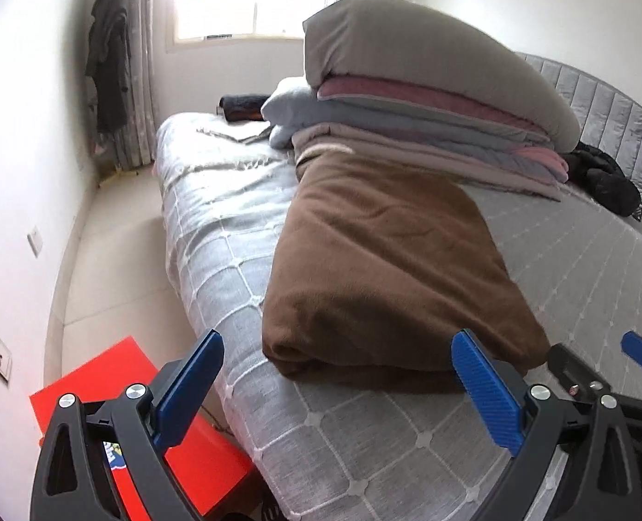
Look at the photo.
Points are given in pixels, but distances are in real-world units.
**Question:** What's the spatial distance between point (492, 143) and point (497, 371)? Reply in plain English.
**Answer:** distance from point (492, 143) to point (497, 371) is roughly 744mm

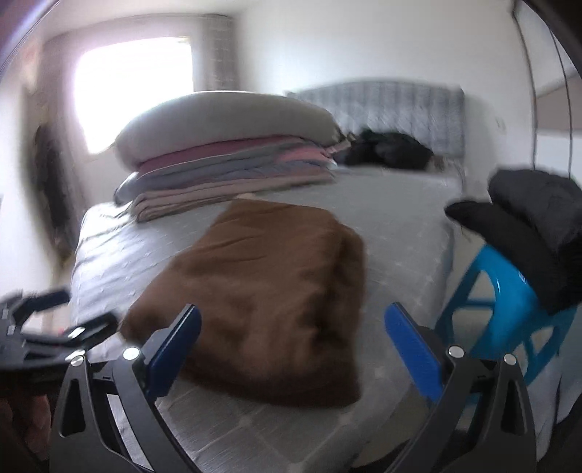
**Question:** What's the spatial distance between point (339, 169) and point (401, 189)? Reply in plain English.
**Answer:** distance from point (339, 169) to point (401, 189) is roughly 375mm

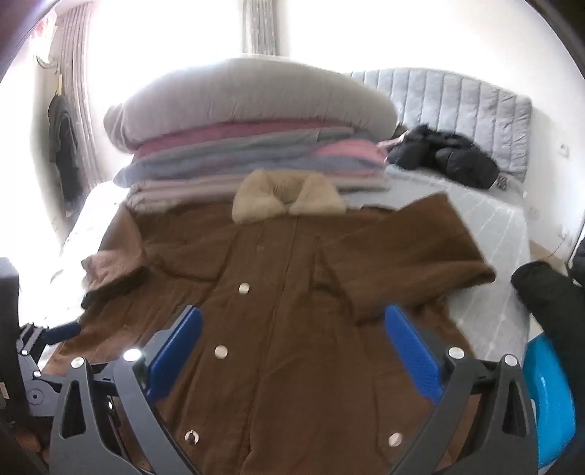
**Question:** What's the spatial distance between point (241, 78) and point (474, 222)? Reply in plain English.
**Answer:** distance from point (241, 78) to point (474, 222) is roughly 691mm

